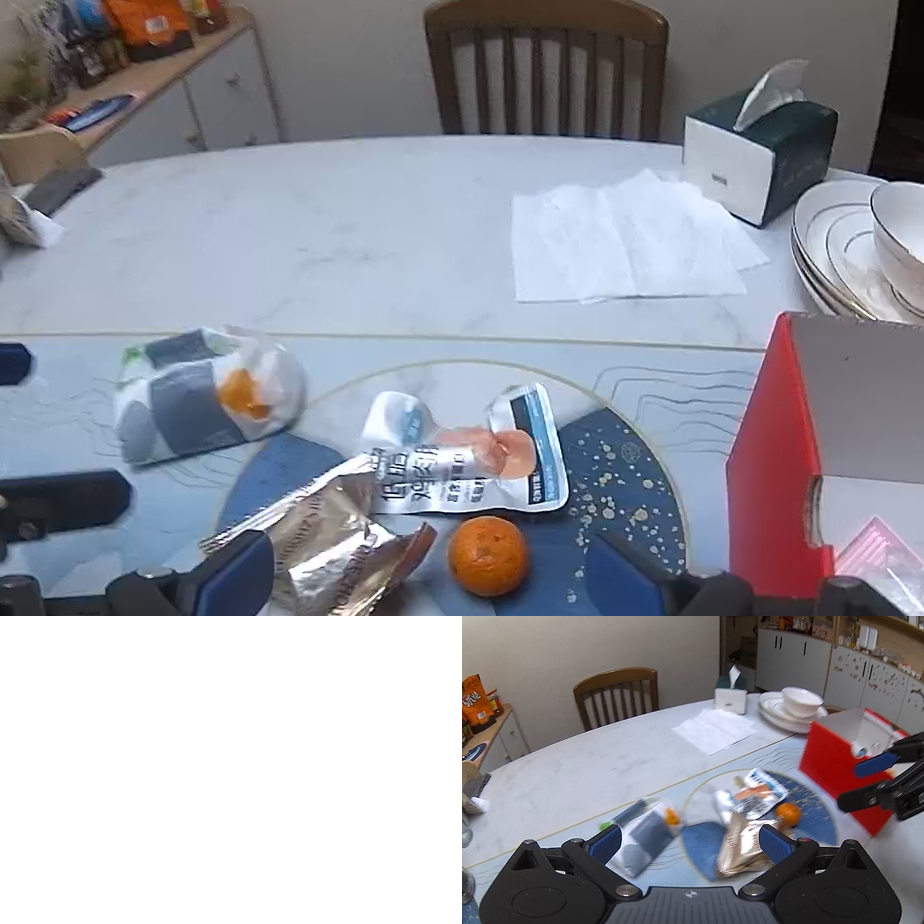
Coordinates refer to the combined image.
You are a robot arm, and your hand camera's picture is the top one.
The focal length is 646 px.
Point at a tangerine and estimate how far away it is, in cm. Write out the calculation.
Position in the image: (487, 556)
Edge pixels: (488, 516), (488, 600)
Apparent size = 600 - 516 = 84 px
Physical size ≈ 3.8 cm
Distance = focal length × physical size / apparent size = 646 × 3.8 / 84 = 29.2 cm
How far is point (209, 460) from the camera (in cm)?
37.1
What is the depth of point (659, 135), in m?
1.162
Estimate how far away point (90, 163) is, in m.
0.726
